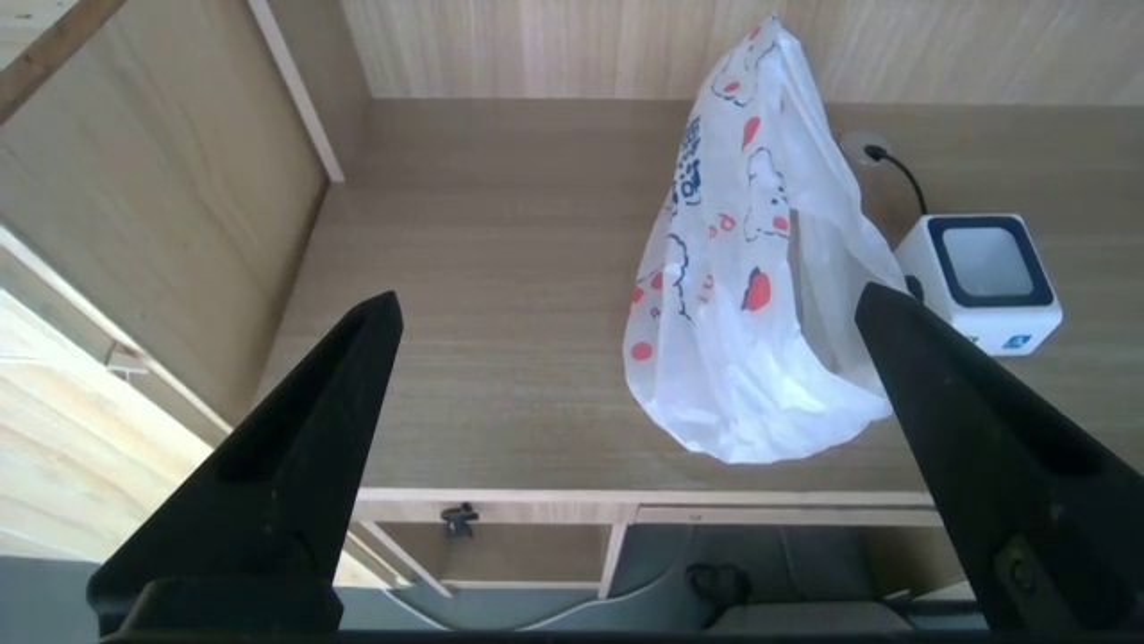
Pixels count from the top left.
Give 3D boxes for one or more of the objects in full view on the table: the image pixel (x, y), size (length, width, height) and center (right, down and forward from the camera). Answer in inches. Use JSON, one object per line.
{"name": "white plastic bag", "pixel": [742, 342], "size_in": [13.3, 7.9, 6.4], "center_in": [6.5, -2.5, 18.8]}

